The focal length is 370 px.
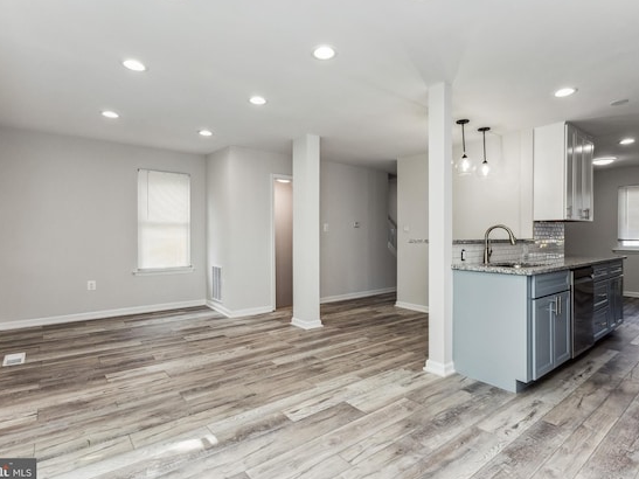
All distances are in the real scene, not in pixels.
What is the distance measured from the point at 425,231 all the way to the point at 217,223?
3.11 m

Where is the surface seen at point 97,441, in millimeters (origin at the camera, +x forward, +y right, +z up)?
(2119, -1247, -1133)

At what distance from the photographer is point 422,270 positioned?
556 cm

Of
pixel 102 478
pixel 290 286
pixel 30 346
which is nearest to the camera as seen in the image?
pixel 102 478

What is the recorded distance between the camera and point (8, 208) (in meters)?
4.45

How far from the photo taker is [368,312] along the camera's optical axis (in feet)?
17.8

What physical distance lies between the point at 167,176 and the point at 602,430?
18.3 feet

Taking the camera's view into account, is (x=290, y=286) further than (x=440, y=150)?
Yes

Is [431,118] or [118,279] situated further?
[118,279]

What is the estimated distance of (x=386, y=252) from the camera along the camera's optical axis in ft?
23.3

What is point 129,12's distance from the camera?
2051 mm

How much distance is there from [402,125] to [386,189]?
3010 millimetres

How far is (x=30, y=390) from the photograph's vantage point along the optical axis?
280cm

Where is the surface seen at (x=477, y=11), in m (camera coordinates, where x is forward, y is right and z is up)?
(1.99, 0.87, 1.26)

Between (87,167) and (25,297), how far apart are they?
1.76m

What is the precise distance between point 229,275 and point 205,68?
305 cm

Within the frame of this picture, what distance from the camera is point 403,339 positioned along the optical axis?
4036 mm

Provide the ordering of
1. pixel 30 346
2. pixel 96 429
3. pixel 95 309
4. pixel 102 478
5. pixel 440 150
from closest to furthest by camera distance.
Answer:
pixel 102 478 → pixel 96 429 → pixel 440 150 → pixel 30 346 → pixel 95 309

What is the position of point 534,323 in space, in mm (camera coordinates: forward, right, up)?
(2638, 1564, -606)

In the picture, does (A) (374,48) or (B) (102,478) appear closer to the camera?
(B) (102,478)

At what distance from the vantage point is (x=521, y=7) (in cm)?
195

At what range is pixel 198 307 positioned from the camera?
568cm

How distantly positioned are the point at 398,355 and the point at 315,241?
69.4 inches
